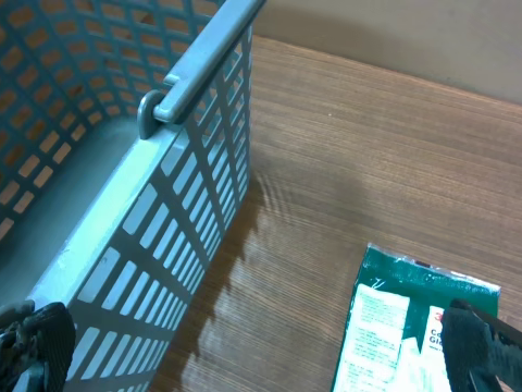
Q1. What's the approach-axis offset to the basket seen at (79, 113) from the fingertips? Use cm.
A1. about 37.5 cm

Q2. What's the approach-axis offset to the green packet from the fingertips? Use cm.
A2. about 21.0 cm

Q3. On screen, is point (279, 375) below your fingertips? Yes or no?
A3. yes

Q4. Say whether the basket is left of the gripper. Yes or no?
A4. yes

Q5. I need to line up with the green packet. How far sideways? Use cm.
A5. right 15.0 cm

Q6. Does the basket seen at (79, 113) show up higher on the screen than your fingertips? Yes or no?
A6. yes

